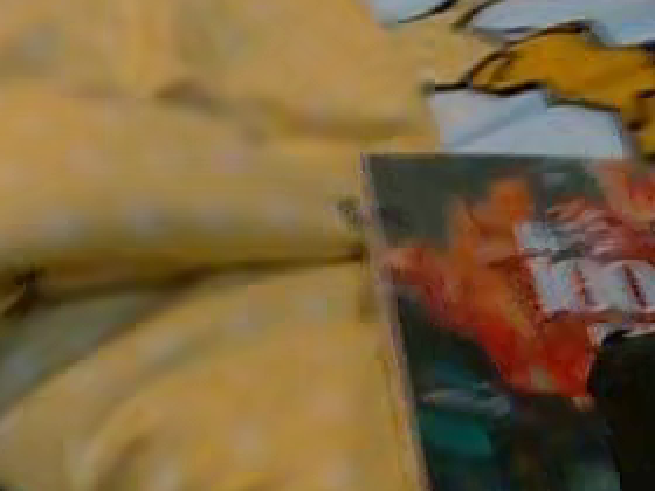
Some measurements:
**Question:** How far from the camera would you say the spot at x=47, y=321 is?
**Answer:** Roughly 299mm from the viewpoint.

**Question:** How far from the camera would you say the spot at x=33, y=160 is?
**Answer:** Roughly 294mm from the viewpoint.

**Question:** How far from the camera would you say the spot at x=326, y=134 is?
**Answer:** Roughly 386mm from the viewpoint.

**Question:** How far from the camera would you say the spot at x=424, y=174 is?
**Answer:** Roughly 368mm from the viewpoint.

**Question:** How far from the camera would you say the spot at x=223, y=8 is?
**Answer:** Roughly 419mm from the viewpoint.

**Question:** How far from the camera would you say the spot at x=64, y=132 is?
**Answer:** Roughly 309mm from the viewpoint.

